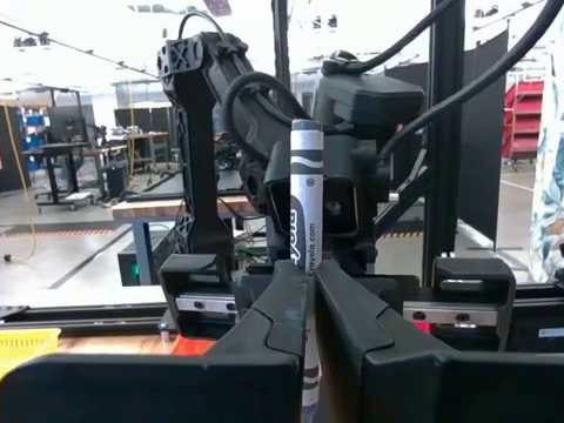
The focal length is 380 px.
the grey crayon at (306, 176) range from camera:
11 centimetres
true distance the spot at pixel (455, 189) to the grey crayon at (306, 176):
49 centimetres
depth to the spot at pixel (87, 147):
519 centimetres
measured depth of the spot at pixel (363, 132):
24 centimetres
depth reading for the spot at pixel (338, 29):
459 centimetres
dist the spot at pixel (338, 29) to the spot at pixel (495, 207):
282 centimetres
line length the spot at pixel (363, 132) to the spot at pixel (470, 267):
10 centimetres
the spot at pixel (455, 189) vs the spot at pixel (495, 207) farther:
The spot at pixel (495, 207)
